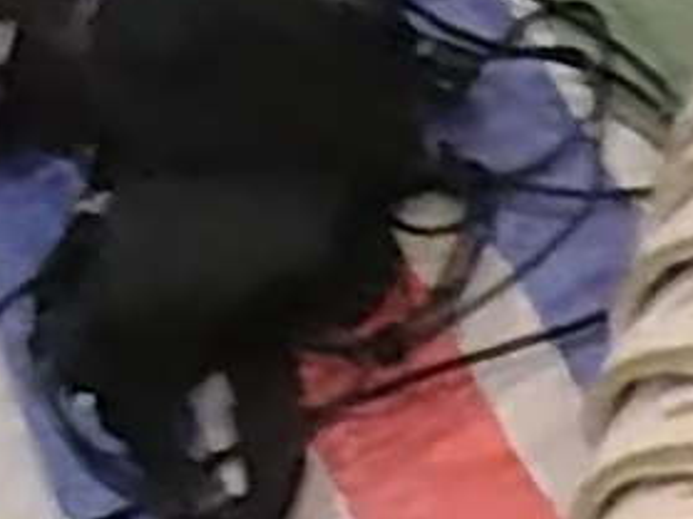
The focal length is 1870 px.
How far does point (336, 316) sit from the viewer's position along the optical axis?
869 millimetres

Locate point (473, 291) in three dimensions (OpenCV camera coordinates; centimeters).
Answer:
(5.9, 1.5, 86.6)

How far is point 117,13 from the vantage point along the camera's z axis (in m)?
0.873

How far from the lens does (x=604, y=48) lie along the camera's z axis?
95.3cm

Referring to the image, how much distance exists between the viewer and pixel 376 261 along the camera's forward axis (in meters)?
0.884

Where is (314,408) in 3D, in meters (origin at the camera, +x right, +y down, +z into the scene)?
(-0.015, 0.068, 0.860)

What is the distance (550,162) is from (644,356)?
22.9cm

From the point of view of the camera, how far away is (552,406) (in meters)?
0.852

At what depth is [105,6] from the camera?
87.6 centimetres

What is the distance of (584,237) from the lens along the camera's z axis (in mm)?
899

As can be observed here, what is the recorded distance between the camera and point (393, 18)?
0.901 meters

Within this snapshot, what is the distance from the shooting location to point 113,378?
85.5cm

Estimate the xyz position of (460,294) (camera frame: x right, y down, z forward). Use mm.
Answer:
(53, 16, 864)
